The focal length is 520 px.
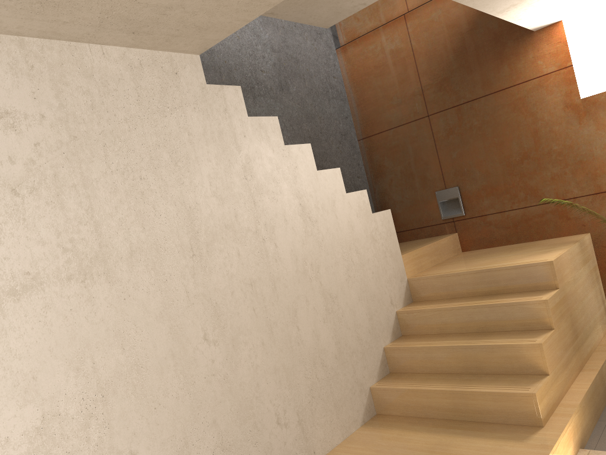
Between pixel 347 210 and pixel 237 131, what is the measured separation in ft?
3.29

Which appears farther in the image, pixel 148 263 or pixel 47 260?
pixel 148 263

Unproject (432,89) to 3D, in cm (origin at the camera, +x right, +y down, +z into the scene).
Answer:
(115, -121, 463)

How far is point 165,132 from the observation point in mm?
2569

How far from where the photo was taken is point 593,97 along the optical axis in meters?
3.85

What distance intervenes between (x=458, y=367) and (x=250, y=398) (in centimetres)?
135

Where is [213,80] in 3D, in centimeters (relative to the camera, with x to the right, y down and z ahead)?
(-67, -111, 395)

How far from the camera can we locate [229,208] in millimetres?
2783

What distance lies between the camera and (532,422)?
8.98ft

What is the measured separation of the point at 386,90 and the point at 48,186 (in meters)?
3.53

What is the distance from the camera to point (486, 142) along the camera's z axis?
440cm

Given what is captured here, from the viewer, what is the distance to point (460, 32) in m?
4.39

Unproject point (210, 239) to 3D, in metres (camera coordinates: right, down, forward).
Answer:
(-0.47, 0.06, 2.66)

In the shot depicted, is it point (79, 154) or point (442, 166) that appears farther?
point (442, 166)

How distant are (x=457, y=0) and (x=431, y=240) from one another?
212 cm

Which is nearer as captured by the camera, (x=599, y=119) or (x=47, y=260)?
(x=47, y=260)

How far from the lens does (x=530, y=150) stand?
13.7ft

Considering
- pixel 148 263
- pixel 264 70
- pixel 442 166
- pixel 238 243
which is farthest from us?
pixel 442 166

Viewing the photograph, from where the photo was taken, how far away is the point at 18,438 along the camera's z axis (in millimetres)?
1871

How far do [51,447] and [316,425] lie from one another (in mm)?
1478

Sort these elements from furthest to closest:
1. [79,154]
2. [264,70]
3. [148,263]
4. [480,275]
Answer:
[264,70] > [480,275] > [148,263] > [79,154]

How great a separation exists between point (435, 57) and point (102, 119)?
319 cm

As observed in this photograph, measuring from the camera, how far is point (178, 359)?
2.40 metres
